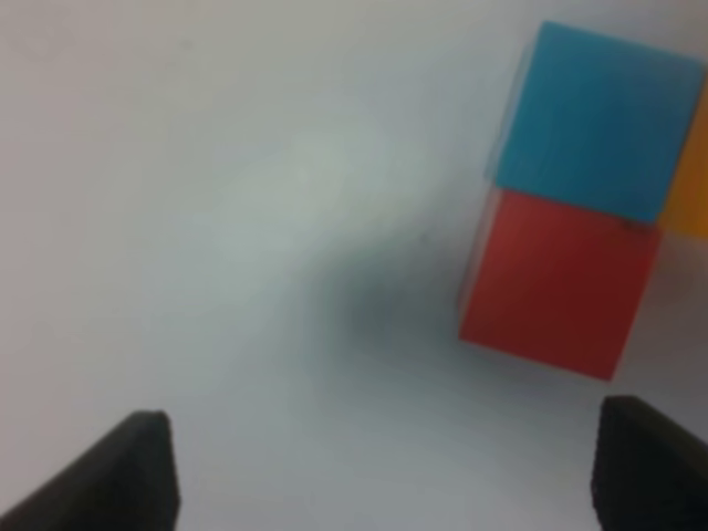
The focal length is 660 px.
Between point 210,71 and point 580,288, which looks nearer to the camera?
point 580,288

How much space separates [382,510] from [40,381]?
126 millimetres

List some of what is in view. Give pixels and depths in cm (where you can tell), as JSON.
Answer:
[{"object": "orange cube", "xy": [694, 183]}, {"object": "red cube", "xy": [553, 282], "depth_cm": 16.7}, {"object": "blue cube", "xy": [596, 121], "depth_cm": 16.3}]

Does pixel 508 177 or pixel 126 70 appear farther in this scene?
pixel 126 70

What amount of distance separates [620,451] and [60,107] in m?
0.20

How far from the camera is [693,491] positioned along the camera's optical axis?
0.288ft

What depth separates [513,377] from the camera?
21.3cm

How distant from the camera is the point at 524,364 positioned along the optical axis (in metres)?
0.21

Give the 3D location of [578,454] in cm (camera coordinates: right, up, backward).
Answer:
(7.2, -5.8, -21.3)

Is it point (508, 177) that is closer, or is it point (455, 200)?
point (508, 177)

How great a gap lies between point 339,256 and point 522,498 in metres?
0.10

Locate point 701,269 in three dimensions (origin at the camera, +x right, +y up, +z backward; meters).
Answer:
(0.105, 0.000, -0.201)

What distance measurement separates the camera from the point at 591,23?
198 millimetres

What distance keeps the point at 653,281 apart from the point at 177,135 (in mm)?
156

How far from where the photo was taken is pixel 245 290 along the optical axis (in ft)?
0.73

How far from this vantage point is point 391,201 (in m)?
0.21

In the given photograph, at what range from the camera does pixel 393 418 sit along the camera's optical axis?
219 millimetres

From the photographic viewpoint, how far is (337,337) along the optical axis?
0.717 ft
